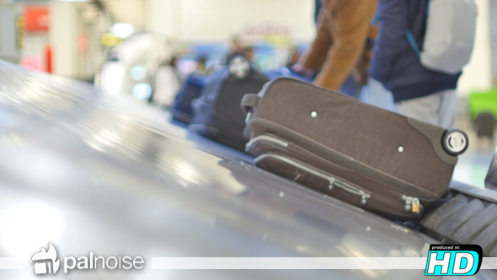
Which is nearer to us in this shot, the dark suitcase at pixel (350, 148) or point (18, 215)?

point (18, 215)

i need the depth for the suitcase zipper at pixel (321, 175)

~183.8 cm

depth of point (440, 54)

~236.5 cm

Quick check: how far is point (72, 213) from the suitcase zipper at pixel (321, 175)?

~88.5 cm

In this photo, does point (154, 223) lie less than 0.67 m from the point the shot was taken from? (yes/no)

no

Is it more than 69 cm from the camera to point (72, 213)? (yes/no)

yes

